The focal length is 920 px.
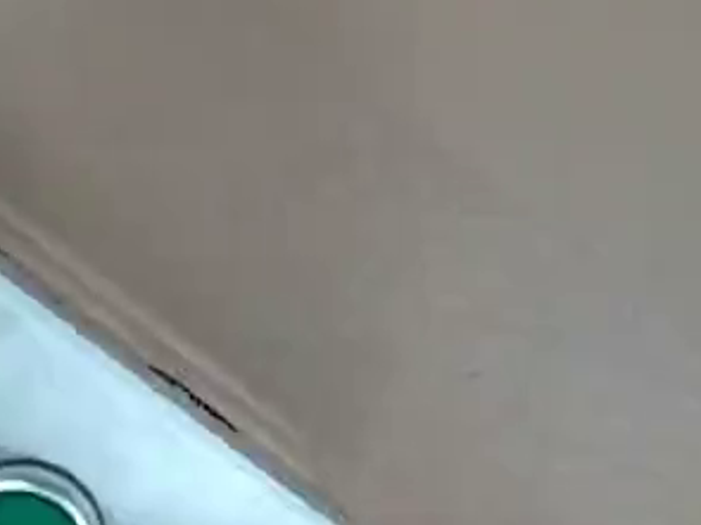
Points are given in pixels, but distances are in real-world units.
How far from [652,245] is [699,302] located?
2.0 cm

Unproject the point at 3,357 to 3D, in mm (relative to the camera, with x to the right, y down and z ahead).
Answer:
(-59, 16, 150)

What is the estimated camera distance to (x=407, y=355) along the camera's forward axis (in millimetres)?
239

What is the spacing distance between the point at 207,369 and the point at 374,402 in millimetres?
44

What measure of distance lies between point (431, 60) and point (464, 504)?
0.373 ft

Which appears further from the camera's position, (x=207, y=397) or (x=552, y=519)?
(x=552, y=519)

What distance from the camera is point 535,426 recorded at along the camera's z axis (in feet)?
0.81

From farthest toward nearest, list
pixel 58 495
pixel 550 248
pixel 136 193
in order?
pixel 550 248, pixel 136 193, pixel 58 495

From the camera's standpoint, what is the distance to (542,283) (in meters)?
0.25

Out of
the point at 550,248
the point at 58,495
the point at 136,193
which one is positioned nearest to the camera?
the point at 58,495

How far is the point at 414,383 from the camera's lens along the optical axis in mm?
239

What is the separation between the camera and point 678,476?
0.837ft

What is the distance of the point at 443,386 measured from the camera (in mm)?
241

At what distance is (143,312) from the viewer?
0.22m

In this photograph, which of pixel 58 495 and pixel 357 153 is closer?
pixel 58 495

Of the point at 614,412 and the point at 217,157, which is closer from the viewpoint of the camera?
the point at 217,157

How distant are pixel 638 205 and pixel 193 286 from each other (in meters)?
0.12

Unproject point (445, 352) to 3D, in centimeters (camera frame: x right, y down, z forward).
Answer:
(2.4, 2.4, 24.1)

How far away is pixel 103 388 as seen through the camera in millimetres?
154

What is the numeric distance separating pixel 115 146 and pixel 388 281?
2.97 inches

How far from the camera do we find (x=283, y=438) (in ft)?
0.76

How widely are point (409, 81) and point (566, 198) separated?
0.164 feet

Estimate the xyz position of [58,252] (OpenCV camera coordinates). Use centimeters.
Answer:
(-7.1, -0.3, 21.9)
